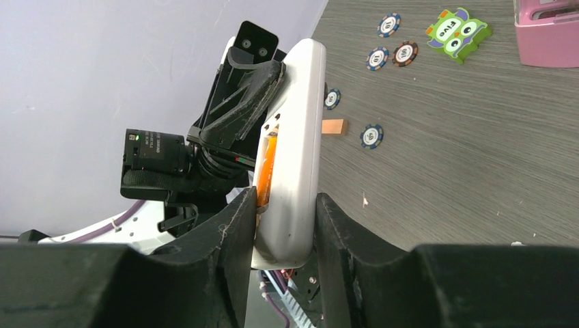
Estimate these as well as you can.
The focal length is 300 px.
1. What's the distance to the spot at pixel (173, 74) from the camera position?
60.0 cm.
2. From the viewpoint of this shot, is the spot at pixel (276, 283) under 20 cm away?
Nope.
3. I want to know how far the spot at pixel (24, 311) is from the camera.
3.0 cm.
4. What distance separates the spot at pixel (222, 260) from the spot at pixel (173, 74)?
60.6 cm.
5. Determine whether the spot at pixel (222, 260) is positioned at a distance of less than 4 cm from the camera.
Nope.
6. Distance from camera: which is greater, the spot at pixel (26, 201) or the spot at pixel (382, 28)?
The spot at pixel (26, 201).
7. Not the pixel distance, the real one: how far is the spot at pixel (26, 201) from the spot at pixel (24, 311)?
72.8 cm.
